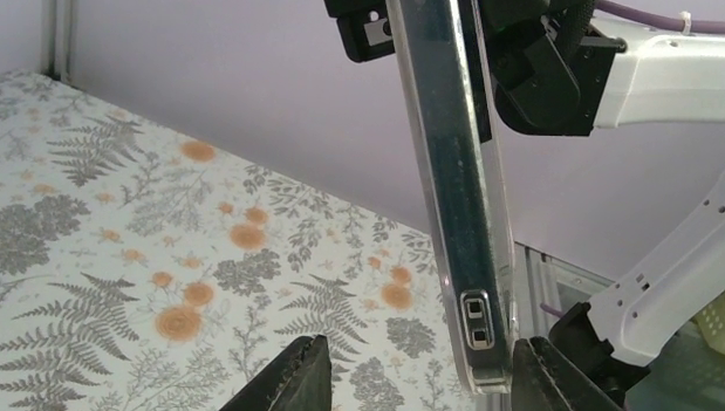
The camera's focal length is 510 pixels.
Q: How far is the point at (217, 89) from me, looking through this camera?
A: 0.764 m
Q: The point at (319, 329) is how far from the camera?
A: 0.560 m
Q: Find the depth of the point at (212, 334).
A: 0.515 m
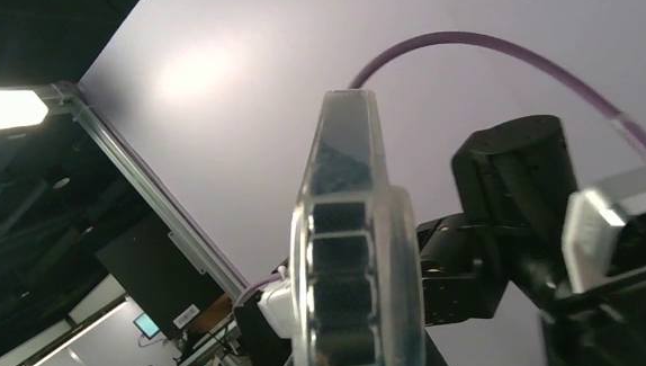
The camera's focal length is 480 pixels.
Q: How far is the point at (66, 321) from me, looking through this camera?
A: 4.495 m
Q: The point at (502, 157) is how far from the camera?
A: 0.274 m
Q: Find the depth of the point at (377, 285).
A: 0.057 m
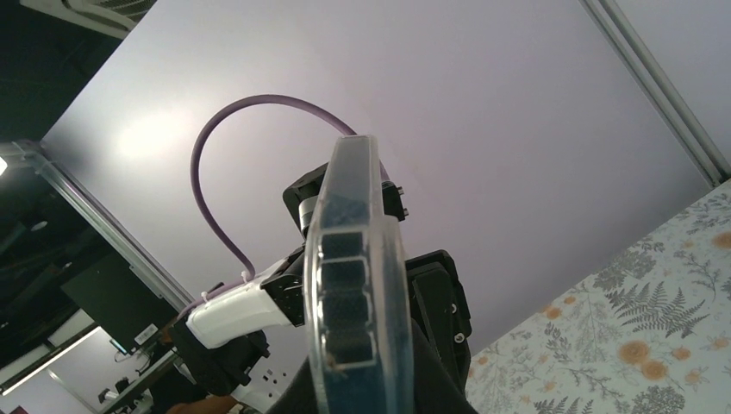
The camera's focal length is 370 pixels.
Q: How far is the point at (145, 153) from me, looking through this camera?
A: 0.771 m
Q: The point at (266, 167) is how far from the camera?
A: 0.761 m
Q: Find the depth of the point at (645, 273).
A: 0.624 m
